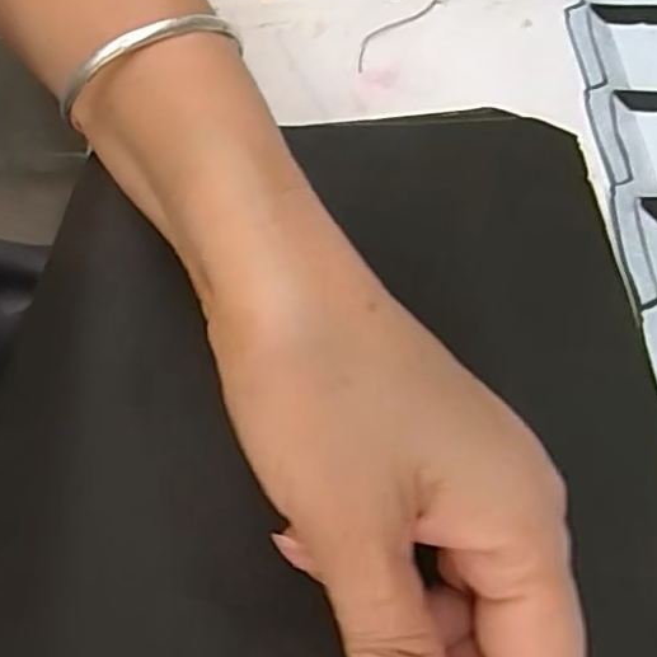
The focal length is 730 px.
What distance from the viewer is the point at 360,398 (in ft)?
0.54

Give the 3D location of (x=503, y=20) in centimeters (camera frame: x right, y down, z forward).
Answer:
(7.2, -13.0, 29.9)

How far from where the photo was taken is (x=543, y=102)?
0.28 meters

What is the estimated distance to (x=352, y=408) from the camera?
0.16 metres

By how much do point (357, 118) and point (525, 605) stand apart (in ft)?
0.56

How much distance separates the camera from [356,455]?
166mm

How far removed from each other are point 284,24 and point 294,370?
17.5 cm

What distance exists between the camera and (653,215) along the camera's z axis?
27.1 cm

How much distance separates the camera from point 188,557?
8.52 inches

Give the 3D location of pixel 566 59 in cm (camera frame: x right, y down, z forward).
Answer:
(9.3, -11.0, 29.2)

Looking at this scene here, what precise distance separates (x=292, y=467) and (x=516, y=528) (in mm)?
49

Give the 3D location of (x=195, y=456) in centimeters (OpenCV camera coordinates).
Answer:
(-4.1, 3.6, 22.2)

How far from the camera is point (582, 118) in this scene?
28.5 cm

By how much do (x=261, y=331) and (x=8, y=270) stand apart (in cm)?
33.4

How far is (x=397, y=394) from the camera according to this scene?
165 mm

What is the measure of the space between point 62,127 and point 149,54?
0.47 meters

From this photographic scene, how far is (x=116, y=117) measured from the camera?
0.21 metres
